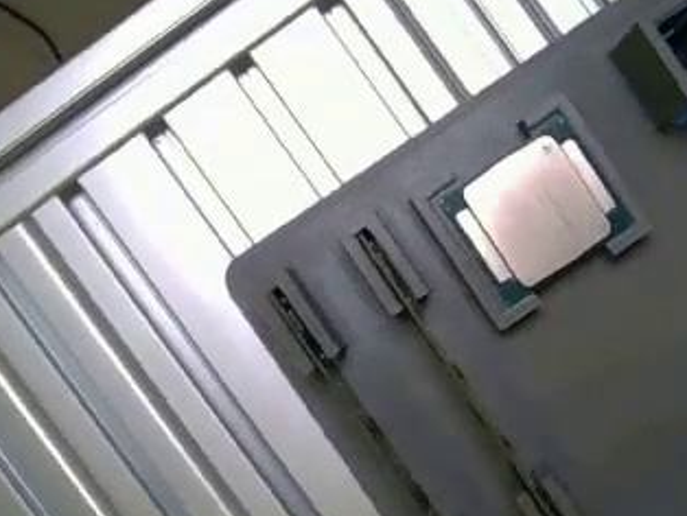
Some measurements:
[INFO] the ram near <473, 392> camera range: 0.307 m.
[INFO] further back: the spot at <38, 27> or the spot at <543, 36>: The spot at <38, 27>.
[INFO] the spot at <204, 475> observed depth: 0.321 m.
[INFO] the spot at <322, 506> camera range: 0.315 m.
